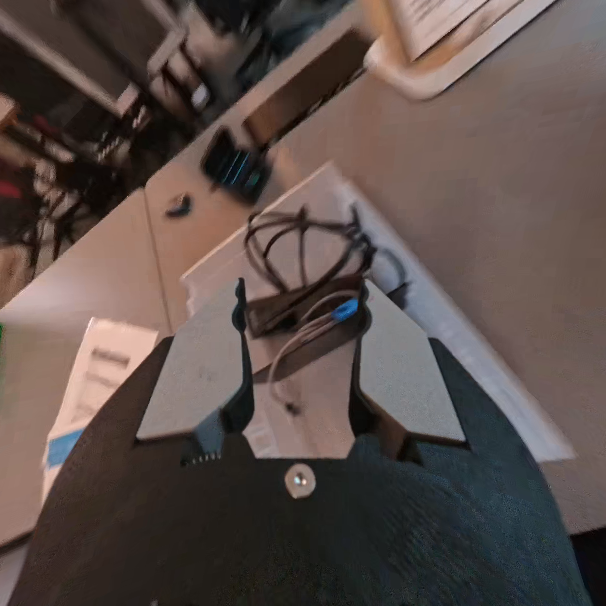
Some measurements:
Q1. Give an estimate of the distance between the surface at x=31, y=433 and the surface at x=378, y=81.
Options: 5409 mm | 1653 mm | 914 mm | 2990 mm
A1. 914 mm

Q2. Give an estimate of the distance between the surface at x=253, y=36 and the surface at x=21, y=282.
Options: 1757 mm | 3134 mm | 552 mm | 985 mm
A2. 3134 mm

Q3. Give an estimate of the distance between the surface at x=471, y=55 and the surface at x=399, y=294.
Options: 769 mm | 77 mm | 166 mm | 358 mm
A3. 358 mm

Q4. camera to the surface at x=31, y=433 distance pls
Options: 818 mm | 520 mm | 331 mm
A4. 520 mm

